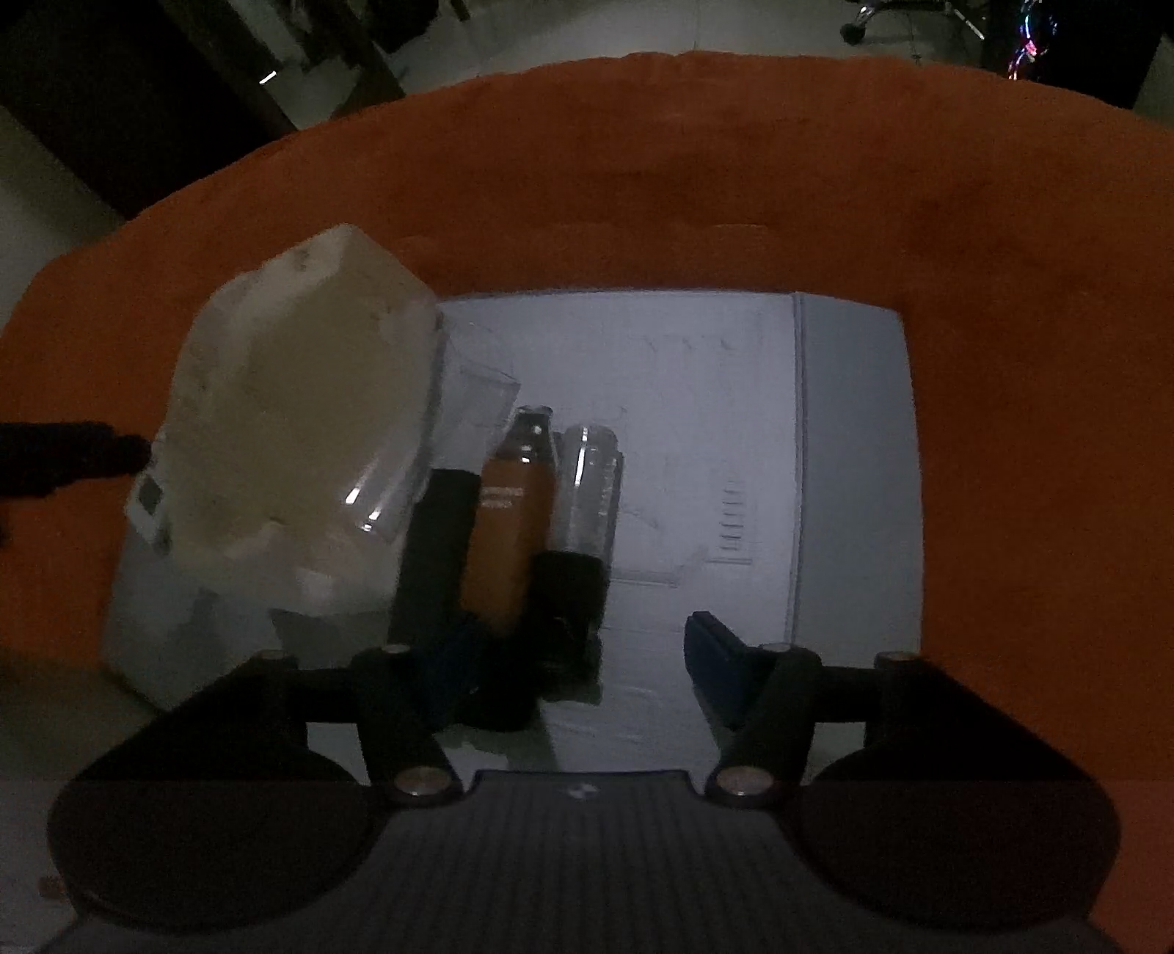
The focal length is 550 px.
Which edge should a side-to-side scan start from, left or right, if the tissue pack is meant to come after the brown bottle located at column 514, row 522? right
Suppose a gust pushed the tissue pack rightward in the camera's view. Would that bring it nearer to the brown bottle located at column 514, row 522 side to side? yes
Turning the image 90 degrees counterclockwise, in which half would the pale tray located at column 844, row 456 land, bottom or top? top
